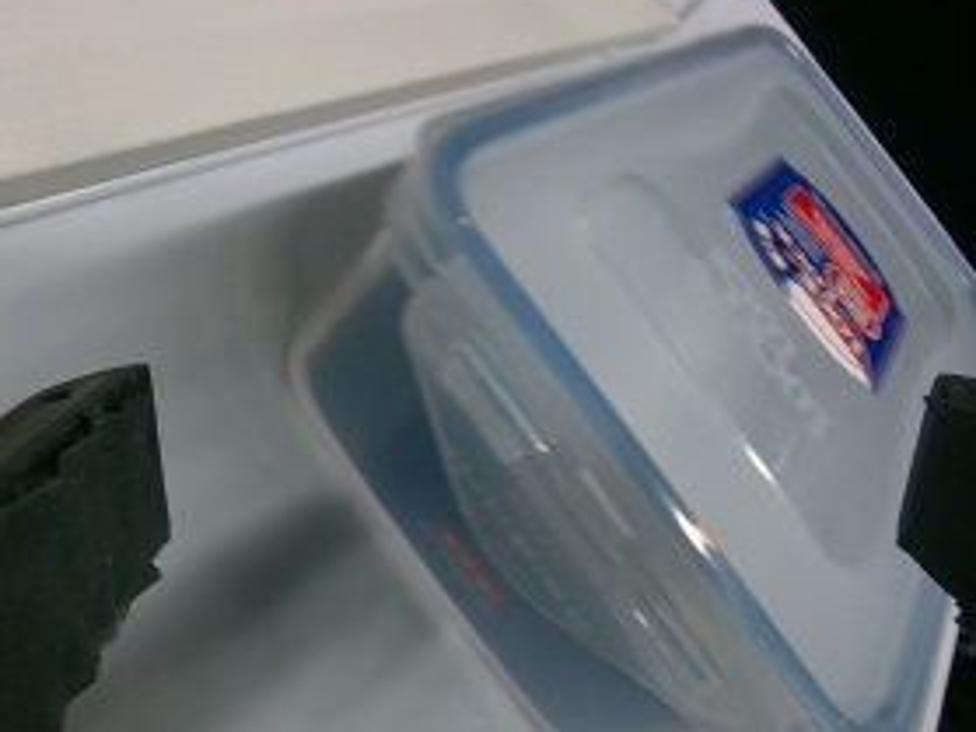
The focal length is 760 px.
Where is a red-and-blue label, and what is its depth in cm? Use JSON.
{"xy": [813, 257], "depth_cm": 17.3}
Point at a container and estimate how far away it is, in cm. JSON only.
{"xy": [694, 302], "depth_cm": 13.9}
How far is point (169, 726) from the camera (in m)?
0.122
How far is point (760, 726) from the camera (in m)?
0.113
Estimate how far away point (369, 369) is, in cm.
14.3
